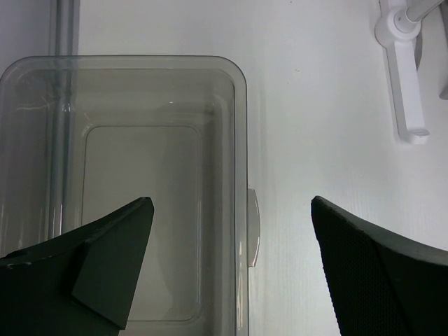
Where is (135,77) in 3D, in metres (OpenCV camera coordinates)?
(-0.123, -0.121, 0.362)

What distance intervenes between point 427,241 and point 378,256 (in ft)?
1.365

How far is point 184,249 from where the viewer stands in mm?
402

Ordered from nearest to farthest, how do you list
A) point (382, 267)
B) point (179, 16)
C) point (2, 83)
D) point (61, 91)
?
point (382, 267) → point (2, 83) → point (61, 91) → point (179, 16)

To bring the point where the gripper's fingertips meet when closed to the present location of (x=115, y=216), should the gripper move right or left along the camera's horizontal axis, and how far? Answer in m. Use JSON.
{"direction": "left", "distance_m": 0.048}

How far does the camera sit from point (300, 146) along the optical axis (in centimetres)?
41.7

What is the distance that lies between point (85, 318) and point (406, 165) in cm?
45.9

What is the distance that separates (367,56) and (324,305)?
0.388 metres

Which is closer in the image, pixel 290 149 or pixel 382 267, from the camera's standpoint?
pixel 382 267

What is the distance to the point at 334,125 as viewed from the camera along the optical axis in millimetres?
420

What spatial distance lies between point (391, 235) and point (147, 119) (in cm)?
38.7

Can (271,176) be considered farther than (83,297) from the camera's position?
Yes

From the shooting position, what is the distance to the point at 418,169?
413 mm

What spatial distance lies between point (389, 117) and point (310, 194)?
17.3cm

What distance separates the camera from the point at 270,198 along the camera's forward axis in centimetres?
40.9

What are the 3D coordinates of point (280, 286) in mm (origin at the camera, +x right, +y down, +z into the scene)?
(77, 171, 396)

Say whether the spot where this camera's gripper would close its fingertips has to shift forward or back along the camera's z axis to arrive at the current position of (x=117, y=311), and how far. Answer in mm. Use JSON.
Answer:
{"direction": "back", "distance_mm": 42}

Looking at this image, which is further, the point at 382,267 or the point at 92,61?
the point at 92,61

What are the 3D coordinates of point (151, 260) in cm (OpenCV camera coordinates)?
(-11.2, 13.6, 40.1)

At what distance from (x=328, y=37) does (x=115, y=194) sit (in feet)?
1.360

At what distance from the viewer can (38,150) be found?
38.1 cm

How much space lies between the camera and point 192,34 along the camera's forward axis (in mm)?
437

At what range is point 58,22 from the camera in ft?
1.470

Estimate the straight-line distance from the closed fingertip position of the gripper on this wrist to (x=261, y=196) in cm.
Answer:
26.6

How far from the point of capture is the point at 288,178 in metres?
0.412

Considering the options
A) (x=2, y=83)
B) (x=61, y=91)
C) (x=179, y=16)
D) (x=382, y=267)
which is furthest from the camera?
(x=179, y=16)

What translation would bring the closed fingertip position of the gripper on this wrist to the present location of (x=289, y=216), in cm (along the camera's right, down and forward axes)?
(9.1, 5.2, 25.7)
